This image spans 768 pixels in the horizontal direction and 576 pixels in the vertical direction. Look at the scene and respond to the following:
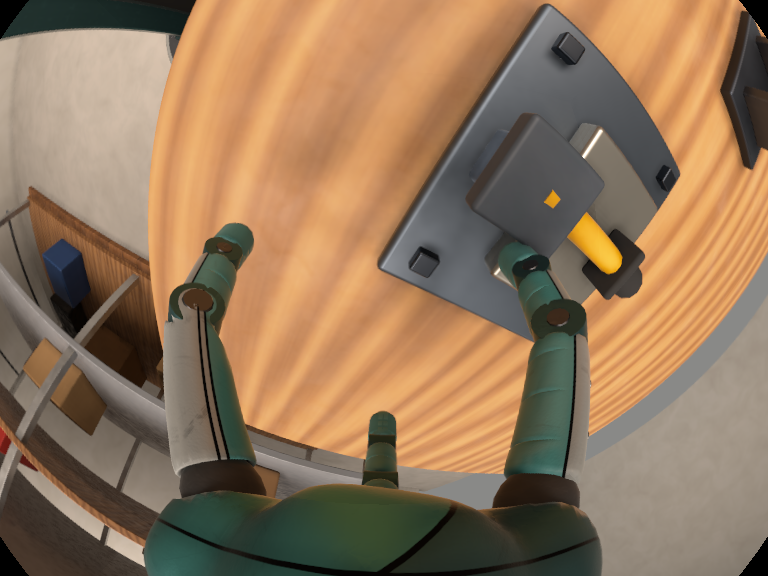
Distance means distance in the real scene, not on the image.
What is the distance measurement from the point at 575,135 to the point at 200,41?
0.823ft

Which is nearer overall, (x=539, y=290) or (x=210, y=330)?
(x=210, y=330)

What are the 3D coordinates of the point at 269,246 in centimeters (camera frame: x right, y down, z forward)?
(-8.8, -3.2, 19.8)

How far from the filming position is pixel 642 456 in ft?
7.751

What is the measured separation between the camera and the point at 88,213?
933 millimetres

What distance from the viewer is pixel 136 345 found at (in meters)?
1.497

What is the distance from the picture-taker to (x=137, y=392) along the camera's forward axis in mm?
740

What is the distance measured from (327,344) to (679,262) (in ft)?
1.334

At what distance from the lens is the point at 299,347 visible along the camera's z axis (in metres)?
0.266

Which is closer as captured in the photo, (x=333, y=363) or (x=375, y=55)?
(x=375, y=55)

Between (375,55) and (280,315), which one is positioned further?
(280,315)

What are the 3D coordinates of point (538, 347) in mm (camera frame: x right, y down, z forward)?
(43, 17, 68)

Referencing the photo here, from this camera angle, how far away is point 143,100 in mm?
647

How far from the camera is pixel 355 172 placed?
164 mm

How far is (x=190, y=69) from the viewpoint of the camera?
0.113 meters

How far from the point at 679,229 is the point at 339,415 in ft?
1.556

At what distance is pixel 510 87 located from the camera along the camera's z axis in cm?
11.4

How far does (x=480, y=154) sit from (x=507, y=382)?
10.31 inches

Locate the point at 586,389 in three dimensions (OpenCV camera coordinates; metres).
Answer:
(0.048, 0.024, 0.050)

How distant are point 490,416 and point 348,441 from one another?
0.233 metres

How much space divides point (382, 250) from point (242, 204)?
11.0 cm

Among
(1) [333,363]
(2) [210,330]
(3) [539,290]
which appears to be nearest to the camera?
(2) [210,330]

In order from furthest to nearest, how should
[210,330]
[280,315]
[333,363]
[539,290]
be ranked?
[333,363] > [280,315] > [539,290] > [210,330]
